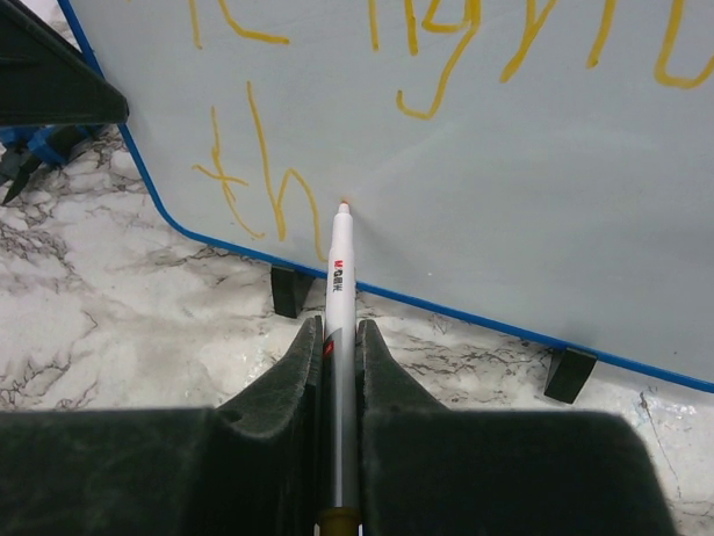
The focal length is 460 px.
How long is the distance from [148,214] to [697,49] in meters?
0.29

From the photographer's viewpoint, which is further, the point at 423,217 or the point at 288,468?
the point at 423,217

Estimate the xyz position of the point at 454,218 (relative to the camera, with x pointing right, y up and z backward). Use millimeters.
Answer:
(38, 19, -176)

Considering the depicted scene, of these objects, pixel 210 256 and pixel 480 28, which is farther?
pixel 210 256

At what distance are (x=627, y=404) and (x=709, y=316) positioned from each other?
6.2 cm

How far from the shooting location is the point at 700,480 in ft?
0.61

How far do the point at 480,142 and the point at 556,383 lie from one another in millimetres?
116

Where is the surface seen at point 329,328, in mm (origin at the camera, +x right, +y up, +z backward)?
(-8, -18, -138)

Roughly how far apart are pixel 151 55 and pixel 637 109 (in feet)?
0.59

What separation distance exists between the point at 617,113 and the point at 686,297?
77 mm

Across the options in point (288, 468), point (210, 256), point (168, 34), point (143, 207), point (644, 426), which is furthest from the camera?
point (143, 207)

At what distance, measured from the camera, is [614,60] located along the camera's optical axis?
0.388ft

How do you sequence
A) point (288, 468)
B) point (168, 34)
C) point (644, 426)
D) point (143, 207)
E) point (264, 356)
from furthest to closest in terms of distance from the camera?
1. point (143, 207)
2. point (264, 356)
3. point (644, 426)
4. point (168, 34)
5. point (288, 468)

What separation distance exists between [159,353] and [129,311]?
0.04 meters

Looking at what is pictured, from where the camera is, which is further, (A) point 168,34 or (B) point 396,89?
(A) point 168,34

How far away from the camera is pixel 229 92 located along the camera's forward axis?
184mm

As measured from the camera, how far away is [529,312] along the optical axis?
19.3 cm

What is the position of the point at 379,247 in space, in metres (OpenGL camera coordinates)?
(0.010, 0.009, -0.206)

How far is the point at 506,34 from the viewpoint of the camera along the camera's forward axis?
0.409ft

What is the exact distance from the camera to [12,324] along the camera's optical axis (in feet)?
0.96

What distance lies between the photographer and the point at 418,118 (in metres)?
0.15

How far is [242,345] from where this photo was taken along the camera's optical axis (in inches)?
9.98

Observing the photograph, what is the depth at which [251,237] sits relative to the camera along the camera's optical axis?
0.794ft
